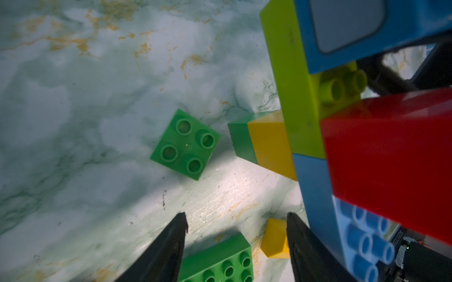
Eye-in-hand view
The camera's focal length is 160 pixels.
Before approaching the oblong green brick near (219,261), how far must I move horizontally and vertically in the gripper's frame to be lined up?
11 mm left / 58 mm down

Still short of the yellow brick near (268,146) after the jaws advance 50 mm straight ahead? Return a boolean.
False

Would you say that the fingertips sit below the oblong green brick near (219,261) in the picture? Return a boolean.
False

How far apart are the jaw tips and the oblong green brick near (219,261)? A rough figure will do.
59 mm

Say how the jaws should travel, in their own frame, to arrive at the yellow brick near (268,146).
22 mm right / 37 mm up / 22 mm forward

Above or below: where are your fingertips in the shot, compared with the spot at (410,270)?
Above

